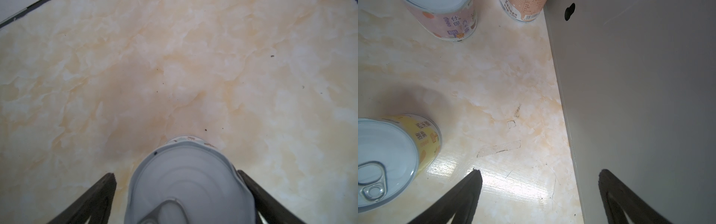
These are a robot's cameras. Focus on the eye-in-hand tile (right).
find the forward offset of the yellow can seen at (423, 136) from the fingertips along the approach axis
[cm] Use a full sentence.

Ignoring sideways offset, the yellow can seen at (423, 136) is ahead of the fingertips along the tool axis by 5 centimetres.

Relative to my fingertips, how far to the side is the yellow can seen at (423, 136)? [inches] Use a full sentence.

The off-center distance of the yellow can seen at (423, 136) from the gripper centerline is 5 inches left.

